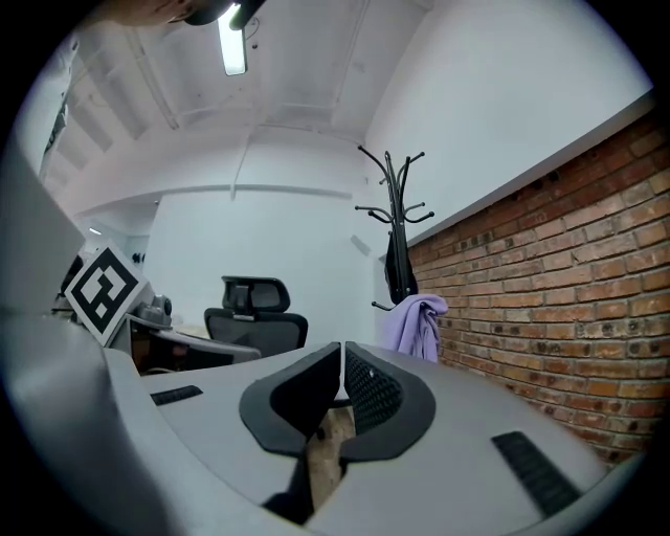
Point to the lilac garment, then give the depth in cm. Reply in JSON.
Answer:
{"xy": [416, 326], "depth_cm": 38.9}

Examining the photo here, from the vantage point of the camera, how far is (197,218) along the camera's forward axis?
122.5 centimetres

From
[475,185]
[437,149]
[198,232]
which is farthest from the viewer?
[198,232]

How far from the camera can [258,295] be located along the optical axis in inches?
24.80

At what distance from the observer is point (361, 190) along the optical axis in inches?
64.11

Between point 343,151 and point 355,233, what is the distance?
44.97 inches

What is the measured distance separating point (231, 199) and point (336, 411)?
2.234 meters

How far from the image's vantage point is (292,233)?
4.627 feet

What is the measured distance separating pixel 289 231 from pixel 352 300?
2.806ft

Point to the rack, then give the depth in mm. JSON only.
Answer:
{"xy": [393, 198], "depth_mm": 588}

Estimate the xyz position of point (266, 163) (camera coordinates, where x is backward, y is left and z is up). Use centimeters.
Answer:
(-144.2, 77.2, 109.7)

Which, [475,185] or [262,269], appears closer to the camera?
[475,185]

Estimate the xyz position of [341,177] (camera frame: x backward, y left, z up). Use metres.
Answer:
(-1.600, -0.039, 0.969)

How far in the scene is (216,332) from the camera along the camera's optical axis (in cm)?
60.2

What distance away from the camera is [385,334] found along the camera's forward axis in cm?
46.4

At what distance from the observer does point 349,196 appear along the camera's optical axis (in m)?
1.603

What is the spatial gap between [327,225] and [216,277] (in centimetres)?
113.3

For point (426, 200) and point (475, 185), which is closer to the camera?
point (475, 185)

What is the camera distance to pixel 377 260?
4.517 ft
